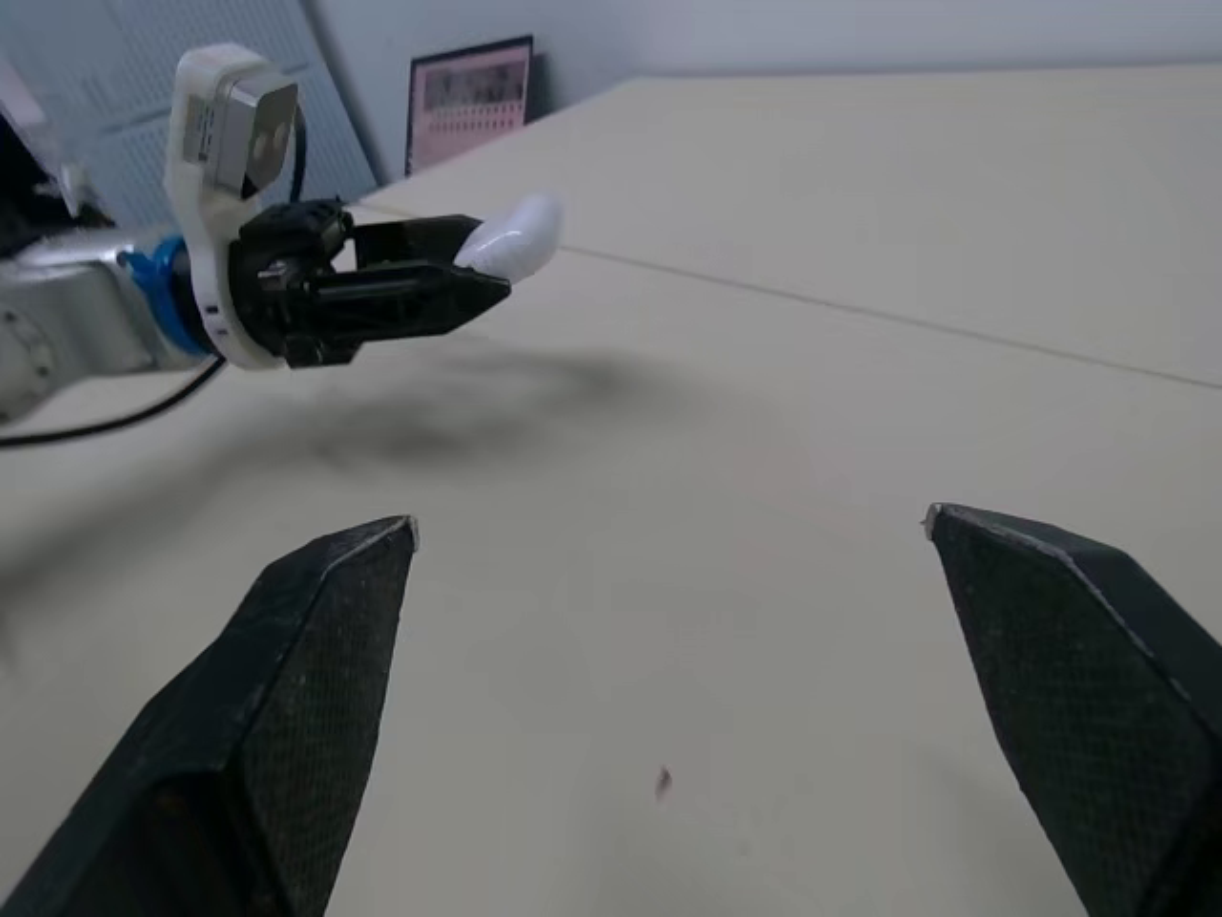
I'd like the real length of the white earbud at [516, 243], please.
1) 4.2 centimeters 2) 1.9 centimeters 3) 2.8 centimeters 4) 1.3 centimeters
1
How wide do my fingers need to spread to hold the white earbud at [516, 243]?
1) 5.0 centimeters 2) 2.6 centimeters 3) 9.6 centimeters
2
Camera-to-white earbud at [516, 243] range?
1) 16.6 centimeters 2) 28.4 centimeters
2
